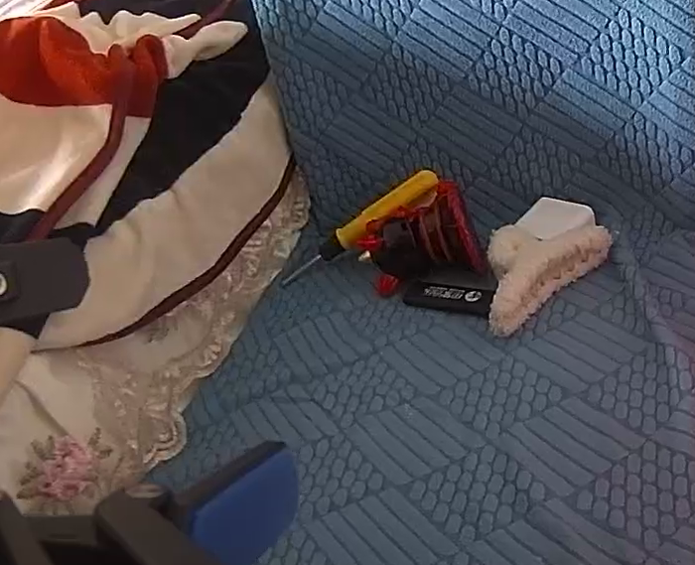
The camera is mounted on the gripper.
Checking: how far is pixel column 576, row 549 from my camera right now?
about 34.7 cm

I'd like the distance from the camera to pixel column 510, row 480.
about 39.0 cm

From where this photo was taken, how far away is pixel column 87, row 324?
about 43.8 cm

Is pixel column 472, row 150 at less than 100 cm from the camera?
yes

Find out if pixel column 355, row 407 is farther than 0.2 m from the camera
yes

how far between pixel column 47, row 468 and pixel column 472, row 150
about 37.7 cm

